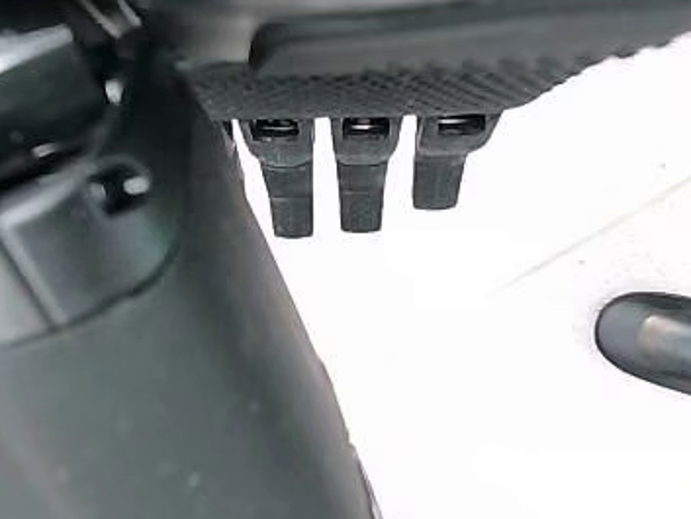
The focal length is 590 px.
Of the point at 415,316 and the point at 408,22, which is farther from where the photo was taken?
the point at 415,316

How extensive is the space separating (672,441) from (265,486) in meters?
0.49

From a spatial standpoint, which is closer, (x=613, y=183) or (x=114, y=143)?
(x=114, y=143)

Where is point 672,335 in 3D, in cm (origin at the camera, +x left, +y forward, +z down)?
(-24.0, 45.9, 5.7)

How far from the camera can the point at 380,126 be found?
112mm

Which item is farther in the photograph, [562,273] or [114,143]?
[562,273]

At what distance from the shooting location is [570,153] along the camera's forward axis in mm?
501

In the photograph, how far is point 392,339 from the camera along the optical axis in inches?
20.63

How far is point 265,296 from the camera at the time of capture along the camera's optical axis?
0.226 ft

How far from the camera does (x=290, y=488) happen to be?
0.07 meters

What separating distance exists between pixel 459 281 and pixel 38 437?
0.47 meters

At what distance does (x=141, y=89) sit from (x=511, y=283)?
1.564 ft

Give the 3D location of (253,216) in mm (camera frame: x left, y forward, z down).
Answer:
(11, 70, -5)

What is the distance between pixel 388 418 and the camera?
520mm

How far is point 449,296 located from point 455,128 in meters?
0.41

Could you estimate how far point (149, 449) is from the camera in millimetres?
61

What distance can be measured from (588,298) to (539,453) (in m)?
0.13

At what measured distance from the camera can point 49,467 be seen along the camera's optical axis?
0.193 feet

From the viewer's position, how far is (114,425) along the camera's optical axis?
0.190 feet

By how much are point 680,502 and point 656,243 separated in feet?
0.65

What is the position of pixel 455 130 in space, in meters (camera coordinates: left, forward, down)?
(-0.021, 0.118, -0.025)
